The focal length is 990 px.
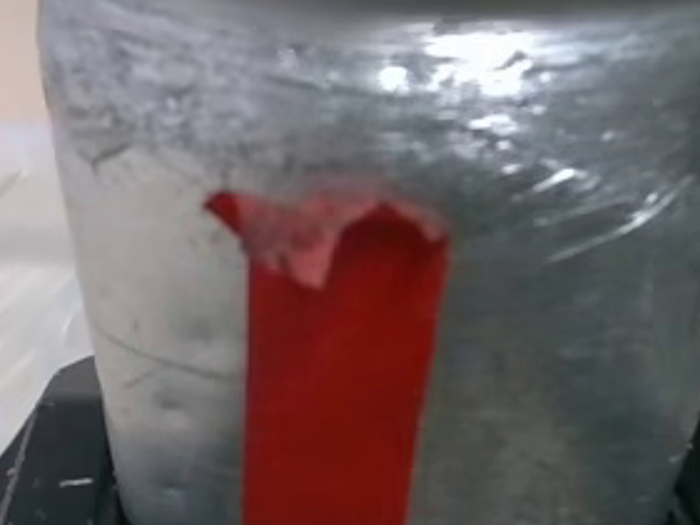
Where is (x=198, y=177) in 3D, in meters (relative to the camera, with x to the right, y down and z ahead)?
(-0.009, -0.005, 0.056)

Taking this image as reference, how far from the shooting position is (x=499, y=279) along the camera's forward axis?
0.056 meters

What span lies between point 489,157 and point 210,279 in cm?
1.7

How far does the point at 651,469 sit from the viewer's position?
0.211 ft

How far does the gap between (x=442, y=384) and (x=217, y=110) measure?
2.0 cm

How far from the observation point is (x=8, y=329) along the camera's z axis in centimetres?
27.8

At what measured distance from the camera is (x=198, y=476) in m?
0.061

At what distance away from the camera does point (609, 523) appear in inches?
2.53

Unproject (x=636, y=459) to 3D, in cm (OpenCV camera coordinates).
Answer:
(1.8, 1.2, 6.3)

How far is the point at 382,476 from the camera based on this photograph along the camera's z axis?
0.189ft

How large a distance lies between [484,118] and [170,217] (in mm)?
18

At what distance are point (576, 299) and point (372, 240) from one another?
1.2cm

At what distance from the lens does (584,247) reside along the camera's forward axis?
0.056m

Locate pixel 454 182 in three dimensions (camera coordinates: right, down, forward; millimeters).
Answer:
(6, -4, 54)

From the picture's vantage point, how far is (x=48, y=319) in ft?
0.922

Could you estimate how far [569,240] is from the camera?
5.6cm

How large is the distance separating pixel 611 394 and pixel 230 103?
0.092 ft
